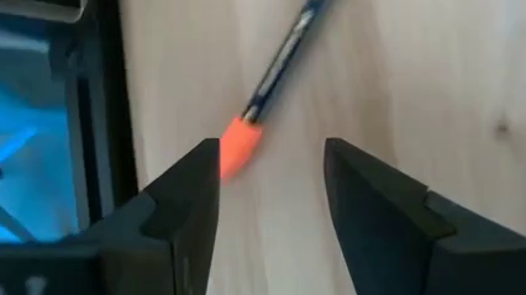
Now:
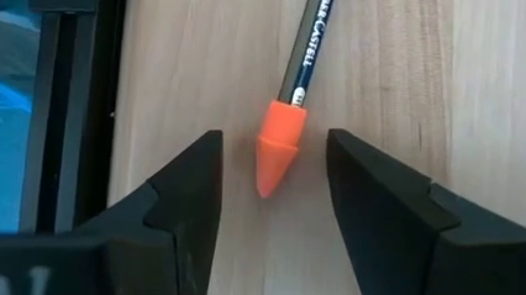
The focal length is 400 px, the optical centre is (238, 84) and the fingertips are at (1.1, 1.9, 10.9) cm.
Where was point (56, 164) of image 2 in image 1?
[94, 173]
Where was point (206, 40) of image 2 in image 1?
[187, 75]
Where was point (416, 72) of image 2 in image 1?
[357, 81]
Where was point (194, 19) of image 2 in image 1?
[174, 60]
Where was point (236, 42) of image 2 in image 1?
[210, 73]
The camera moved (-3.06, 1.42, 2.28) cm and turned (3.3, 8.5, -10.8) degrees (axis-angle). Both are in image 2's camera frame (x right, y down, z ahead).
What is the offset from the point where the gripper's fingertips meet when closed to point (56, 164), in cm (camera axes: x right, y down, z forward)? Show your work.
In image 1: (94, 173)
Lens distortion: small
With the camera's turn undone = (94, 173) rotated by (-3.3, -8.5, 10.8) degrees = (2, 168)
Shift in x = 2 - 56 = -54 px
Pixels from centre = 2 - 238 = -236 px
Depth = (focal length · move right - pixels from centre · move ahead) / shift = (400 · (-3.06) - (-236) · 2.28) / (-54) = (-1224 - (-538.08)) / (-54) = -685.92 / (-54) = 12.7 cm
Right of the camera = (x - centre x) · depth / focal length = (56 - 238) · 12.7 / 400 = -5.8 cm
Down from the camera = (y - centre y) · depth / focal length = (164 - 84) · 12.7 / 400 = 2.5 cm
Offset = (right, down, depth) - fingertips = (-5.8, 2.5, 12.7) - (1.1, 1.9, 10.9) = (-6.9, 0.6, 1.8) cm
Between the fingers? no
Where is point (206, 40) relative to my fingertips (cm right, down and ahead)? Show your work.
In image 1: (187, 75)
Lens distortion: small
With the camera's turn undone = (187, 75) rotated by (-3.3, -8.5, 10.8) degrees = (126, 83)
Shift in x = 126 - 206 = -80 px
Pixels from centre = 126 - 238 = -112 px
Depth = (focal length · move right - pixels from centre · move ahead) / shift = (400 · (-3.06) - (-112) · 2.28) / (-80) = (-1224 - (-255.36)) / (-80) = -968.64 / (-80) = 12.1 cm
Right of the camera = (x - centre x) · depth / focal length = (206 - 238) · 12.1 / 400 = -1.0 cm
Down from the camera = (y - centre y) · depth / focal length = (40 - 84) · 12.1 / 400 = -1.3 cm
Offset = (right, down, depth) - fingertips = (-1.0, -1.3, 12.1) - (1.1, 1.9, 10.9) = (-2.1, -3.2, 1.2) cm
Between the fingers? no
